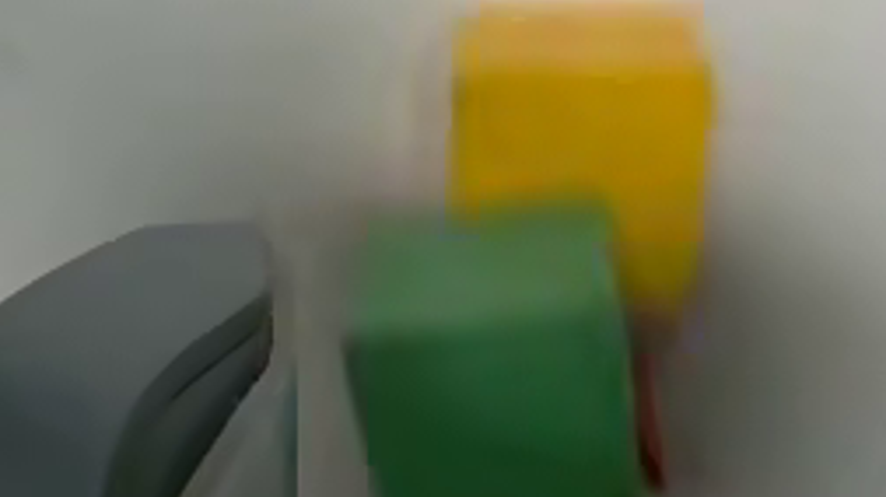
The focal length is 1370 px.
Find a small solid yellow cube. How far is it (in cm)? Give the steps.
Pixel: (579, 117)
Opposite edges: (449, 152), (704, 161)
Size in pixels = sqrt((704 - 449)^2 + (161 - 152)^2) = 255 px
True size: about 4.3 cm
Depth = focal length * true size / size in pixels = 1370 * 4.3 / 255 = 23.1 cm
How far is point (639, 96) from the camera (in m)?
0.227
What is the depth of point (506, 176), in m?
0.236
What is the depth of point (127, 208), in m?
0.273
